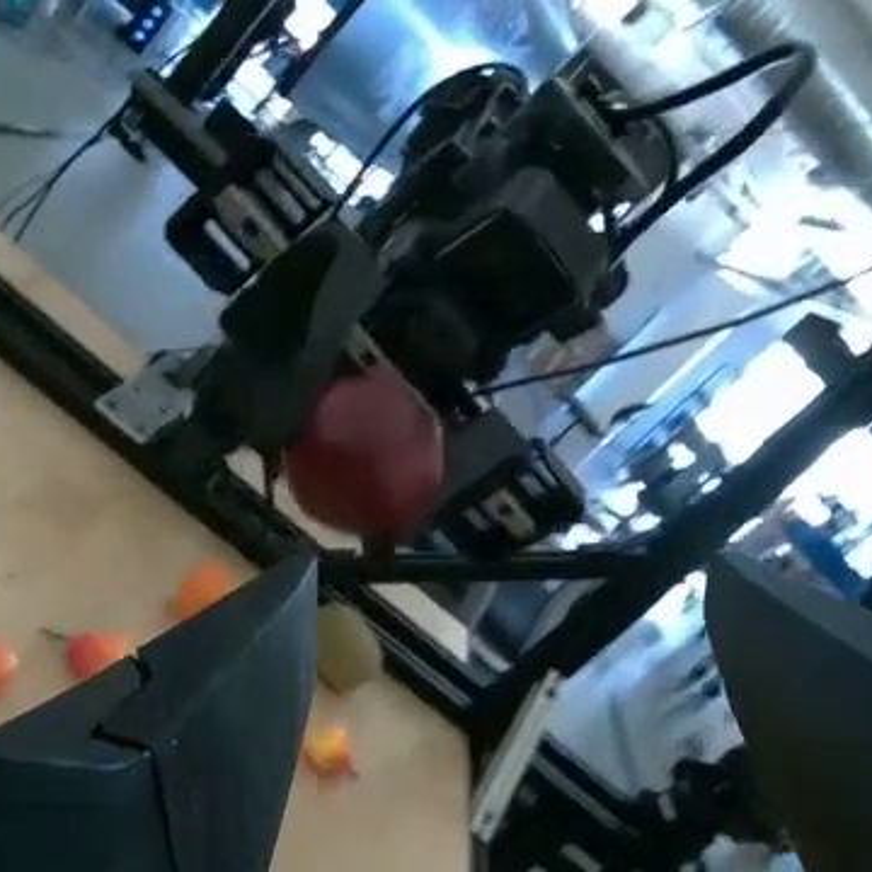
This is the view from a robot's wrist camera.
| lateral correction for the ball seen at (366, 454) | Left. |
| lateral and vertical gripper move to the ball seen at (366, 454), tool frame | Left by 0.031 m, down by 0.021 m. |
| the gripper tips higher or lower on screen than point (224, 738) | Higher. |
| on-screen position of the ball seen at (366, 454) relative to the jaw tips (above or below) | Above. |
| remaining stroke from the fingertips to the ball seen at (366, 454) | 0.106 m. |
